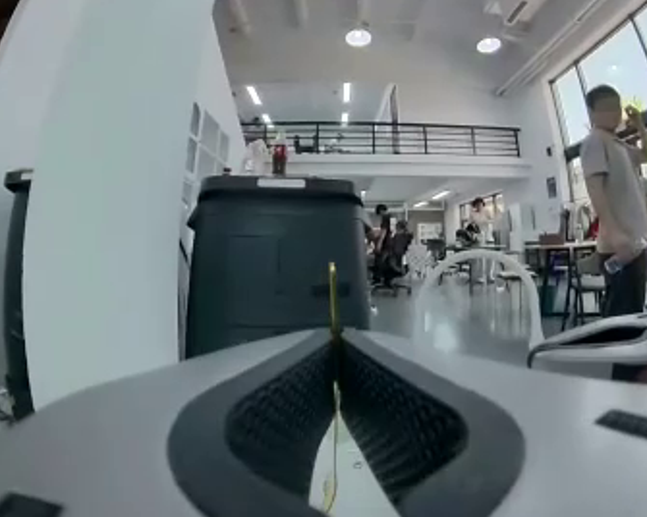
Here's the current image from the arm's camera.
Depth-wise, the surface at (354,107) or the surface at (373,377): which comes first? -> surface at (373,377)
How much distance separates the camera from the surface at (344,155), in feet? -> 17.3
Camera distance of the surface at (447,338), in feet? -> 8.0
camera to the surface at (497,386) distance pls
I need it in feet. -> 0.2
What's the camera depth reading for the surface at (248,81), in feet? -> 16.4
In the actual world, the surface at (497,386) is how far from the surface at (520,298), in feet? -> 13.1
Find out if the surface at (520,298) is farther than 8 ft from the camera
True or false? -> True
